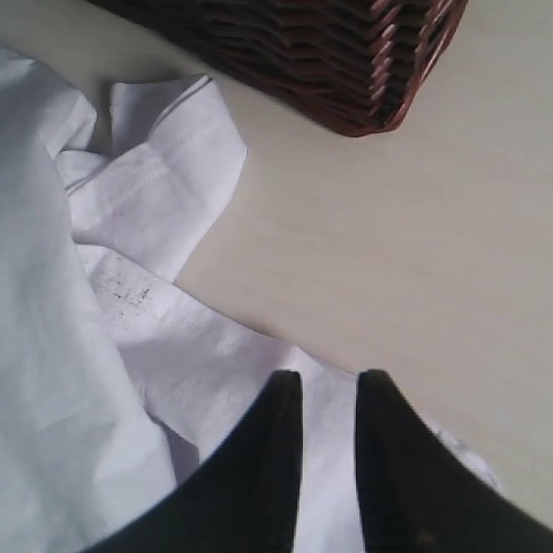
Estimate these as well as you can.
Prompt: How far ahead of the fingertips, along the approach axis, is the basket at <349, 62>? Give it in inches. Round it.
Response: 6 in

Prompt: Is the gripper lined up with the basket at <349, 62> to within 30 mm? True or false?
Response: false

